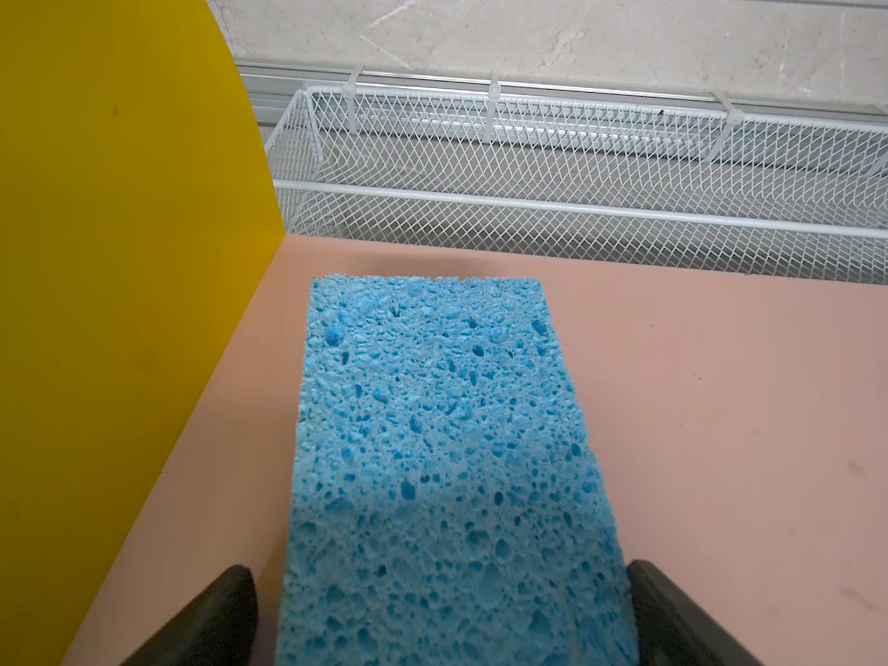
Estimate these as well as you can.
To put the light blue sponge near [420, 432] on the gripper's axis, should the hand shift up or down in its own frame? up
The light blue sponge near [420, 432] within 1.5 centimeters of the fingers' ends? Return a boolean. false
